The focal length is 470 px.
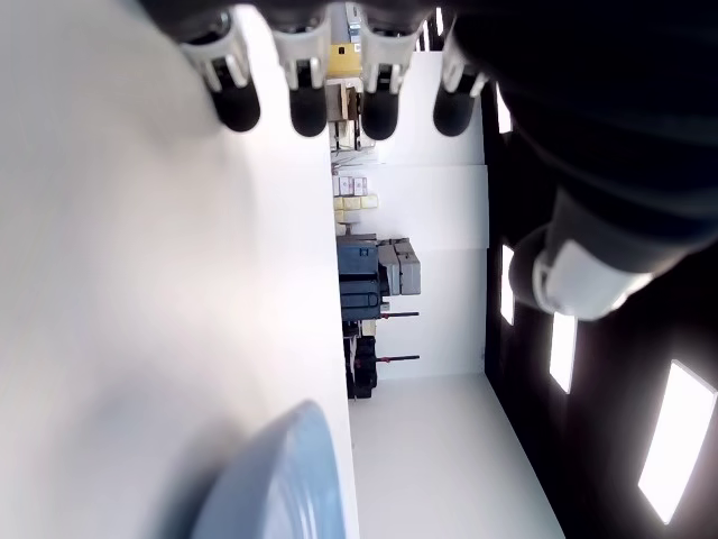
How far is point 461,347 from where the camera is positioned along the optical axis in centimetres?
457.9

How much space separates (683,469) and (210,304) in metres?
2.627

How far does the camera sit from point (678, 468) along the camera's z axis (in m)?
1.795

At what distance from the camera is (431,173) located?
4.047 meters

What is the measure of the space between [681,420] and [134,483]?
2569 mm

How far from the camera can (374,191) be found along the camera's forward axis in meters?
4.107

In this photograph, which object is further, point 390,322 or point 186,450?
point 390,322

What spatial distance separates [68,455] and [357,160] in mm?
4096

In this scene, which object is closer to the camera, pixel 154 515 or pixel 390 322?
pixel 154 515

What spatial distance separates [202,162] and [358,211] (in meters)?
4.106

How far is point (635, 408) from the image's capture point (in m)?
2.231

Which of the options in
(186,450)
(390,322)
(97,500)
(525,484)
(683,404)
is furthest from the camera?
(390,322)

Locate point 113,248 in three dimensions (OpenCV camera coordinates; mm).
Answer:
(-35, -3, 61)

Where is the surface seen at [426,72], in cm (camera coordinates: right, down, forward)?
(60.5, -171.4, 374.5)

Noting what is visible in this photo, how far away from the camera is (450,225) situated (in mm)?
4179

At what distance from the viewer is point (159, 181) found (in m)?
0.077

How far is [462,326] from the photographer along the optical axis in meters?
4.496

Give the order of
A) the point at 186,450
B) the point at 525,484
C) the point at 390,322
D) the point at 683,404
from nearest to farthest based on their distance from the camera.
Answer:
the point at 186,450 → the point at 683,404 → the point at 525,484 → the point at 390,322

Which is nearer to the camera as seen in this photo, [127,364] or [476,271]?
[127,364]

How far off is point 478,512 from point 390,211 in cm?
264.6

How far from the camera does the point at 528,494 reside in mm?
3129

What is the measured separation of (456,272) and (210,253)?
4.302 m

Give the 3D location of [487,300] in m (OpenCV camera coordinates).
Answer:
(1.251, 0.275, 4.386)
